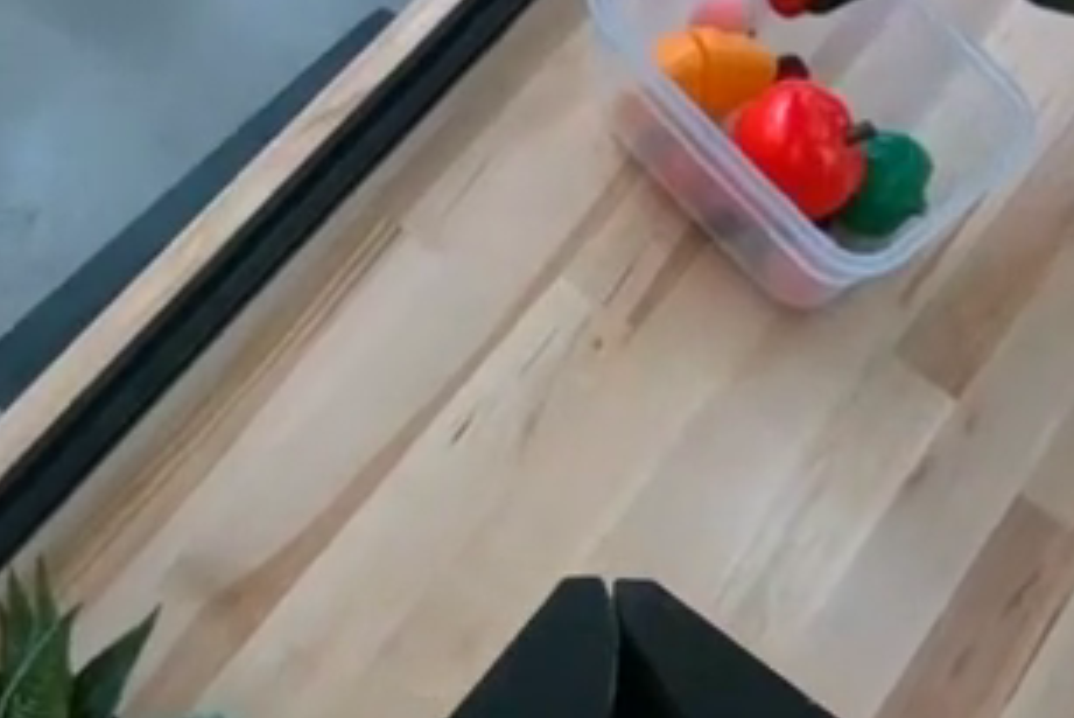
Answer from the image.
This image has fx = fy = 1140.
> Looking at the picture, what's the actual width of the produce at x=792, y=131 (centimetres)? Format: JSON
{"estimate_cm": 5.7}
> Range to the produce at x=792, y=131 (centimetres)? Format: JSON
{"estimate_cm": 46.8}
